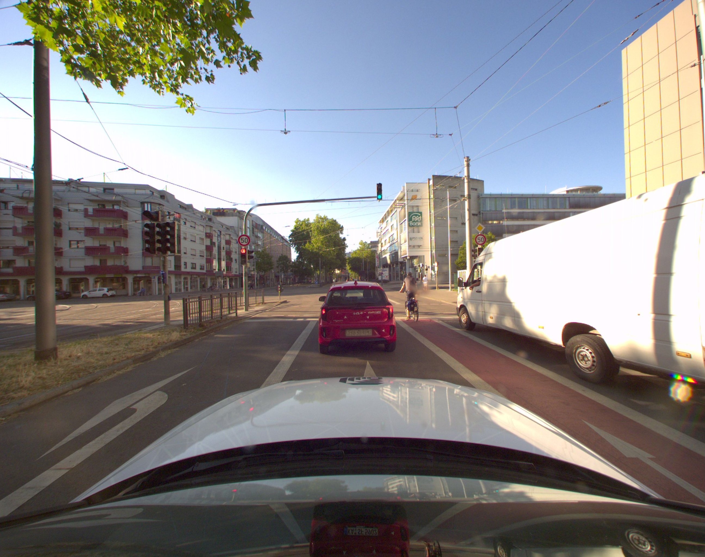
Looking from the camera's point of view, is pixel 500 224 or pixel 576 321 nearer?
pixel 576 321

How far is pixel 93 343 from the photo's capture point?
6.09 meters

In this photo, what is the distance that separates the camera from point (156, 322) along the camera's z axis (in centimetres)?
1093

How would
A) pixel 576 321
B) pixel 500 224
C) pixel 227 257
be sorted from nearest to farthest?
pixel 576 321 < pixel 500 224 < pixel 227 257

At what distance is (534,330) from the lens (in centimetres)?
500

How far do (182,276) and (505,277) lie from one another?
5634cm

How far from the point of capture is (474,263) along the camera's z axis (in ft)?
24.5

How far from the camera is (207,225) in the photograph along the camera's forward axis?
58.4 meters

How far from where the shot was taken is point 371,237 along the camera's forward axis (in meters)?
28.0

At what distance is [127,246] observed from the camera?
4081 centimetres

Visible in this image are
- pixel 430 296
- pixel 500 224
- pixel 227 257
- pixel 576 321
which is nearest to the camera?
pixel 576 321

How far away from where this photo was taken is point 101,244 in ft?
132

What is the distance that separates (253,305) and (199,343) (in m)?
11.2

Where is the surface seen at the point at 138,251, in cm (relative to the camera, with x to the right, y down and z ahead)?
(-3414, -389, 4115)

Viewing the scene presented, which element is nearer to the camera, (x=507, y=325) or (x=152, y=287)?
(x=507, y=325)

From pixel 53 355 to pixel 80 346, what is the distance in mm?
1264

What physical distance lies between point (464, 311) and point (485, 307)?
1.31 meters

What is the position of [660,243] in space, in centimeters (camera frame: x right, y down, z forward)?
(346, -38, 301)

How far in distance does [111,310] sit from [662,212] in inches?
952

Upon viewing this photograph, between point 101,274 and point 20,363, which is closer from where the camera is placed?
point 20,363

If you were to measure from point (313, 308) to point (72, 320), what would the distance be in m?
11.4

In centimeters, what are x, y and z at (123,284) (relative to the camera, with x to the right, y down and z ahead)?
(-4192, 124, 4719)

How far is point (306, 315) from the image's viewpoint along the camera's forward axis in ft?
36.8
